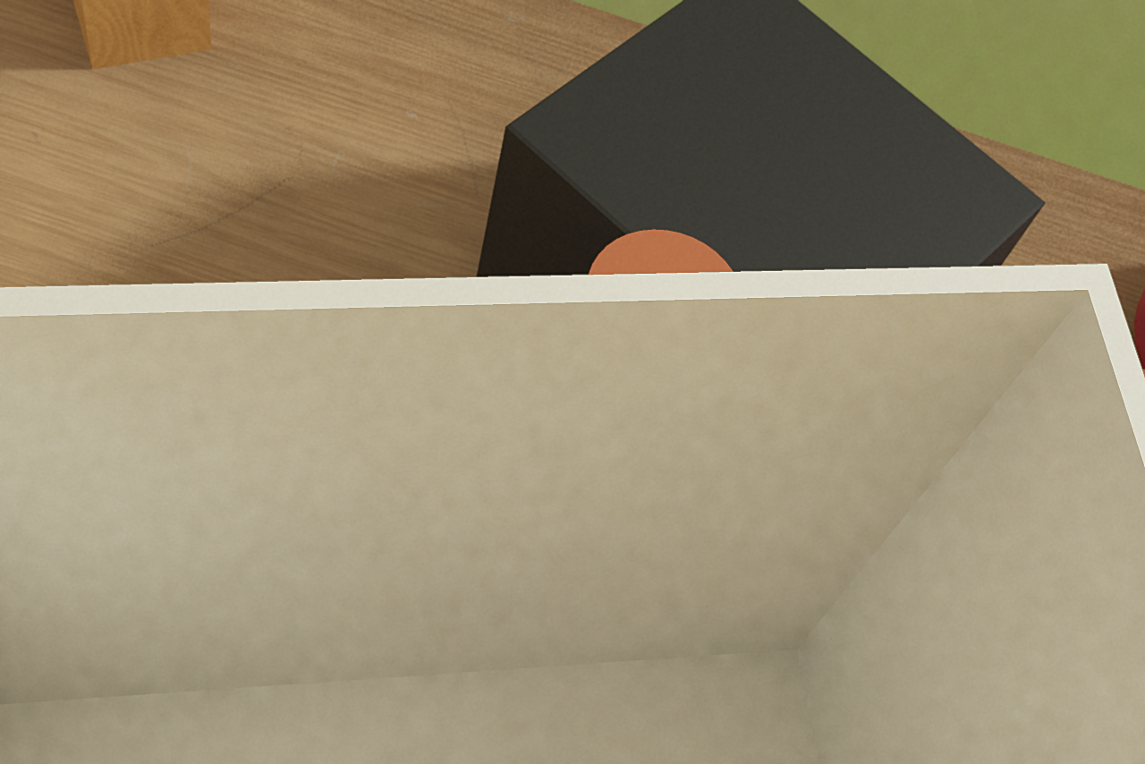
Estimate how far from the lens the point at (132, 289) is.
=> 22.9 centimetres
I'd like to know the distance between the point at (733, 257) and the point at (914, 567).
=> 7.8 centimetres
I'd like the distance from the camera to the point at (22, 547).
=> 29.1 centimetres
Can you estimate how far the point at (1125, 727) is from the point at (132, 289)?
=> 16.3 centimetres
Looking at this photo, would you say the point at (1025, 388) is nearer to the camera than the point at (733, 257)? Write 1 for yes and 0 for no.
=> 1
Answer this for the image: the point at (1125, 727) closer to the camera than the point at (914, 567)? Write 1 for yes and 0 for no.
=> 1
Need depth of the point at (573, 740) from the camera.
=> 38.0 centimetres
